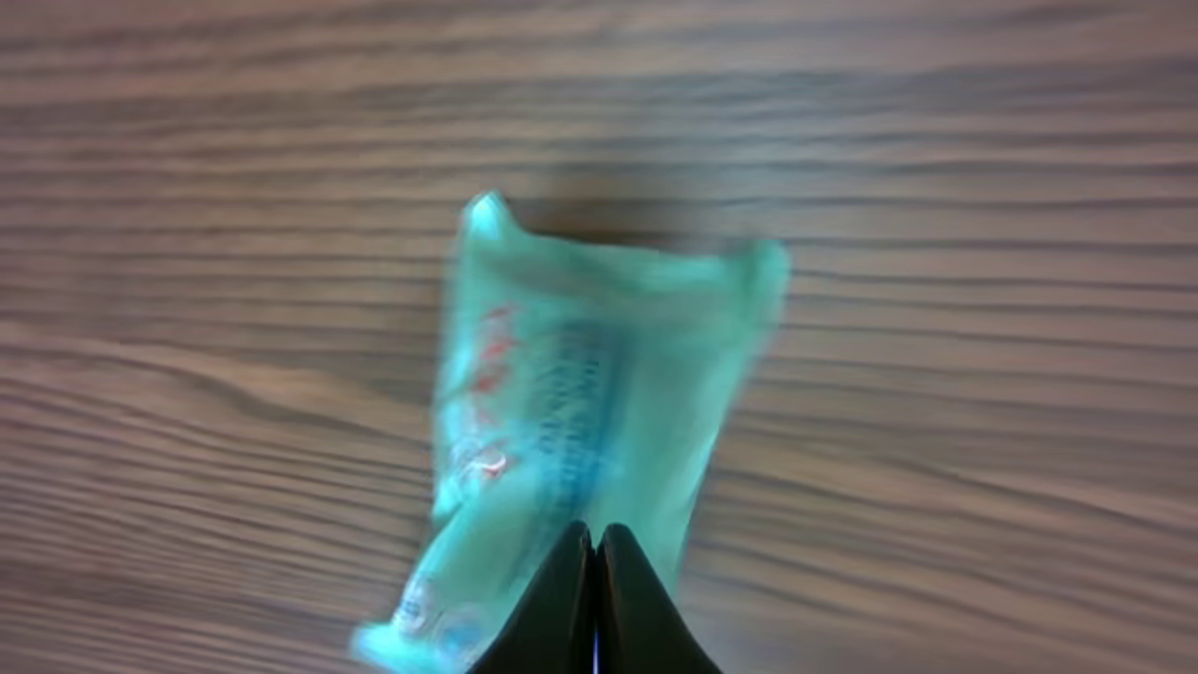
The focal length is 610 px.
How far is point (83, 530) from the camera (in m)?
0.18
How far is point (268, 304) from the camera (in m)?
0.17
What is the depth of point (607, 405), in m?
0.14
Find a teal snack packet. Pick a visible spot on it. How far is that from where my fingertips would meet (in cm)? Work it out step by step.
Where the fingertips would meet: at (592, 557), depth ≈ 9.5 cm
Teal snack packet: at (605, 336), depth ≈ 14.3 cm
Forward = object depth − fingertip depth = 14.3 − 9.5 = 4.8 cm
Right of the fingertips ≈ 0.3 cm
Down from the fingertips ≈ -3.4 cm
Straight-line distance = √(forward² + right² + down²) = √(4.8² + 0.3² + (-3.4)²) = 5.9 cm
